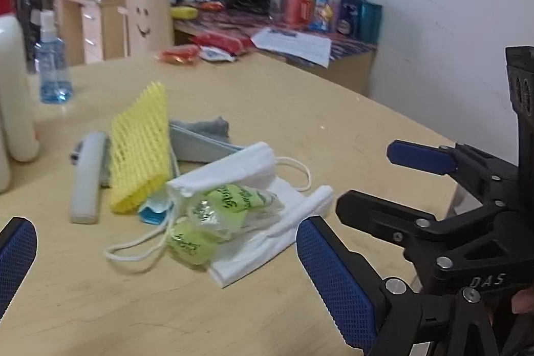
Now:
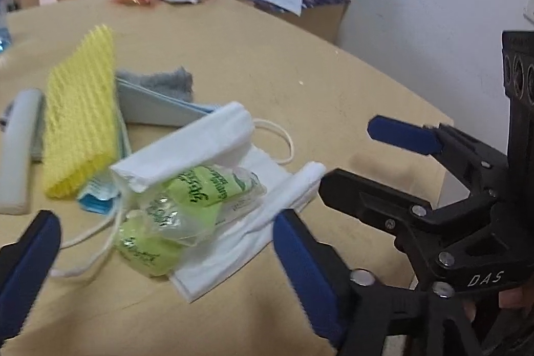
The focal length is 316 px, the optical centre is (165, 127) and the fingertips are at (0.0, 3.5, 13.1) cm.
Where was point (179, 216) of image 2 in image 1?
[215, 215]
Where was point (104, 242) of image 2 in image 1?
[158, 242]
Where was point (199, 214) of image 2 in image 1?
[230, 217]
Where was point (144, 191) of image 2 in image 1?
[191, 197]
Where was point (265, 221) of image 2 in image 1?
[283, 229]
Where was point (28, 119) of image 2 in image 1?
[97, 155]
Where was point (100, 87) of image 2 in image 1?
[157, 129]
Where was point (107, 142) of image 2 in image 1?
[164, 166]
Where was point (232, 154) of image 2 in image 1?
[260, 181]
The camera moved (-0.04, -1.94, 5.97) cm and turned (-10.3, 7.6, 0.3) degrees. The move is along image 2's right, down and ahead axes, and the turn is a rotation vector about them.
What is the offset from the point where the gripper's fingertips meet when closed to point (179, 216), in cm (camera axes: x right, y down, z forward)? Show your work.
Same point in image 1: (215, 215)
Lens distortion: small
Corrected for the turn = (215, 215) rotated by (10.3, -7.6, -0.3) degrees = (172, 155)
Shift in y = 155 − 216 = -61 px
Pixels from centre = 155 − 127 = 28 px
Depth = (focal length × move down − pixels from centre × move ahead) ÷ shift = (316 × (-1.94) − 28 × 5.97) ÷ (-61) = (-613.04 − 167.16) ÷ (-61) = -780.2 ÷ (-61) = 12.8 cm
Right of the camera = (x − centre x) × depth ÷ focal length = (179 − 165) × 12.8 ÷ 316 = 0.6 cm
Down from the camera = (y − centre y) × depth ÷ focal length = (216 − 127) × 12.8 ÷ 316 = 3.6 cm
Offset = (right, down, depth) − fingertips = (0.6, 3.6, 12.8) − (0.0, 3.5, 13.1) = (0.6, 0.1, -0.3) cm
Between the fingers? yes
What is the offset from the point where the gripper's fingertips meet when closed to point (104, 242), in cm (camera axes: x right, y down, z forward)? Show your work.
Same point in image 1: (158, 242)
Lens distortion: small
Corrected for the turn = (158, 242) rotated by (10.3, -7.6, -0.3) degrees = (117, 182)
Shift in y = 182 − 242 = -60 px
Pixels from centre = 182 − 127 = 55 px
Depth = (focal length × move down − pixels from centre × move ahead) ÷ shift = (316 × (-1.94) − 55 × 5.97) ÷ (-60) = (-613.04 − 328.35) ÷ (-60) = -941.39 ÷ (-60) = 15.7 cm
Right of the camera ≈ -3.2 cm
Down from the camera ≈ 6.0 cm
Offset = (right, down, depth) − fingertips = (-3.2, 6.0, 15.7) − (0.0, 3.5, 13.1) = (-3.2, 2.5, 2.6) cm
Between the fingers? no
